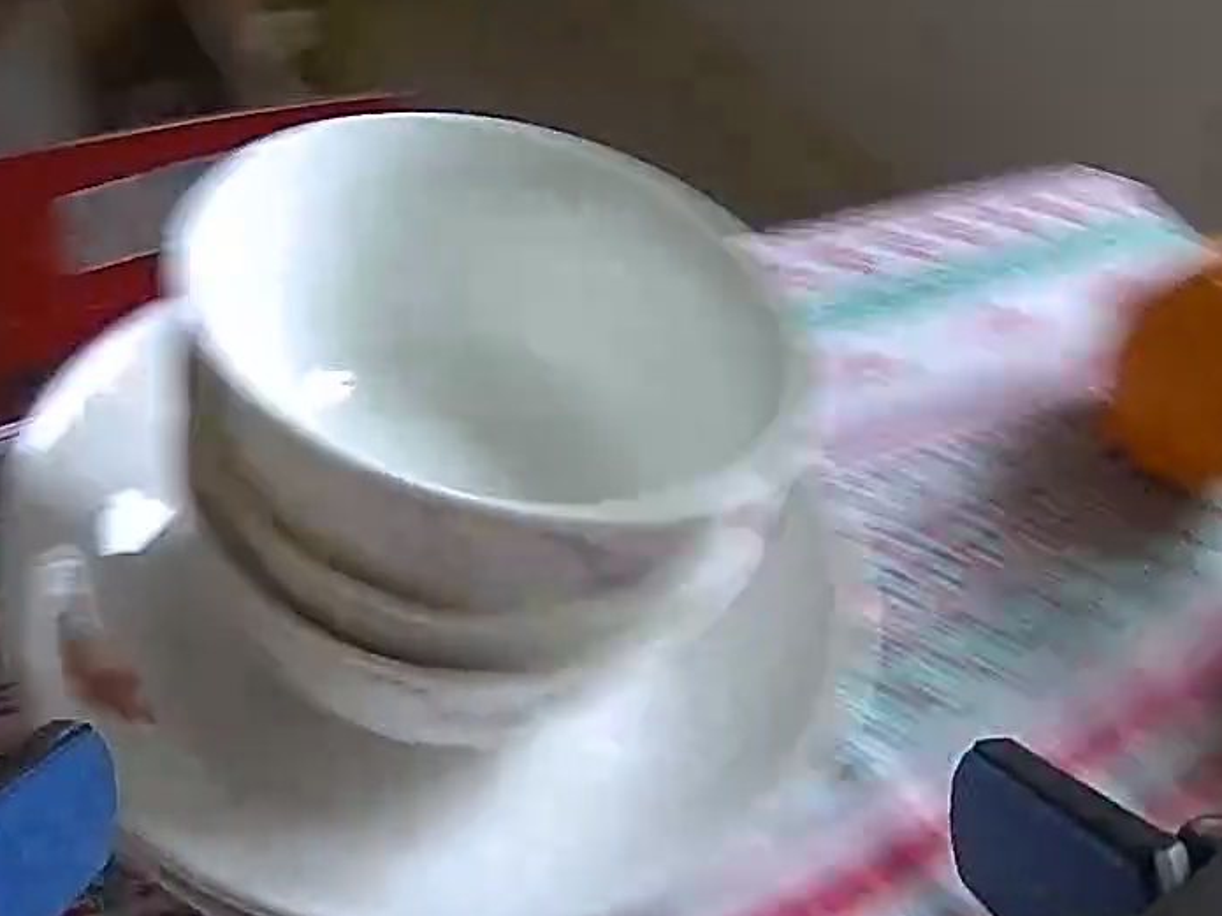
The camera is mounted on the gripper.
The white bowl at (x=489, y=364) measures 10.1 centimeters across.
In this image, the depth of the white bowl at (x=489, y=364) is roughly 25.3 centimeters.
